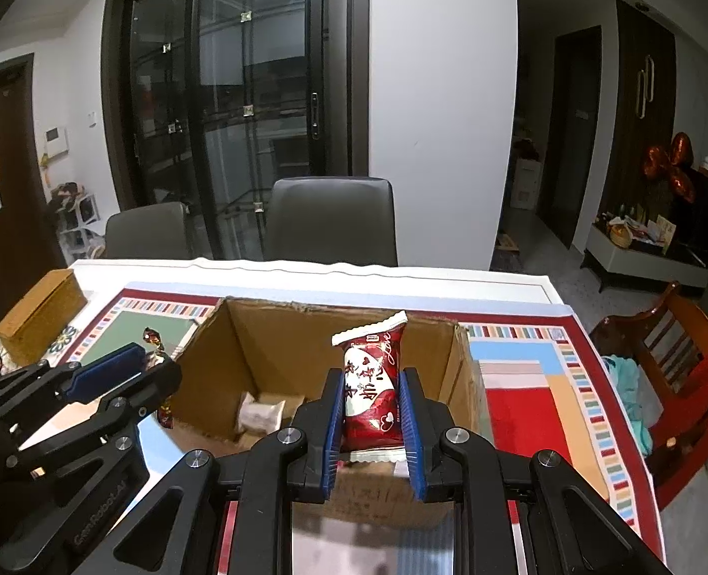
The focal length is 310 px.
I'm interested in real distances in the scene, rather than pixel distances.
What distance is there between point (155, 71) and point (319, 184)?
4.613 feet

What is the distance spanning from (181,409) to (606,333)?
77.4cm

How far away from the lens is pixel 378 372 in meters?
0.112

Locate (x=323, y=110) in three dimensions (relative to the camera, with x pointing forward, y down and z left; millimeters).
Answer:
(1192, -775, 142)

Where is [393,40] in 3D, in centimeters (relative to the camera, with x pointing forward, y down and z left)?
(90.1, -95.3, -13.3)

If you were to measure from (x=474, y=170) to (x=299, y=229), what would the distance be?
2.566ft

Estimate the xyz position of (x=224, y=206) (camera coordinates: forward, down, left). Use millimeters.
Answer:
(1573, -450, 722)

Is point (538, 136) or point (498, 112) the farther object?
point (538, 136)

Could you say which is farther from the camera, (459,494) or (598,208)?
(598,208)

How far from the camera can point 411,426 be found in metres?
0.086

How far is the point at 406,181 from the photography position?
1.232 m

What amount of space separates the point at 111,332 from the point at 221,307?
404 mm

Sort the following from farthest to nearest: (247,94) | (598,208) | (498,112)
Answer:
(598,208)
(247,94)
(498,112)

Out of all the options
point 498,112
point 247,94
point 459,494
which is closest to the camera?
point 459,494

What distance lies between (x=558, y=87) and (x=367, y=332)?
11.370 ft

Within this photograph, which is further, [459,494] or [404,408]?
[404,408]

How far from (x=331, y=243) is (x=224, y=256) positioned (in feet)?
3.786

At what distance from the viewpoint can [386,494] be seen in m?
0.157

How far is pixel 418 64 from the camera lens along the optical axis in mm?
947

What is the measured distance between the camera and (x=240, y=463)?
0.070 meters

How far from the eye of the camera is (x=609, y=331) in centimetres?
51.4

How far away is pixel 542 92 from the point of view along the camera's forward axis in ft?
7.824

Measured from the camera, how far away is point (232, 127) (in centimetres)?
129.6
